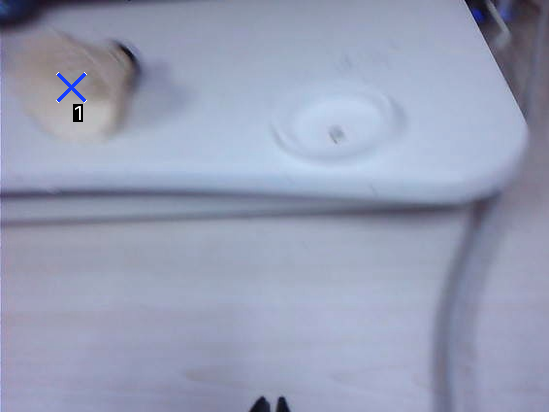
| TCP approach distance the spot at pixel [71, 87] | 0.226 m |
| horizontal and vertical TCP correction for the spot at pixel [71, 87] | 0.153 m left, then 0.012 m up |
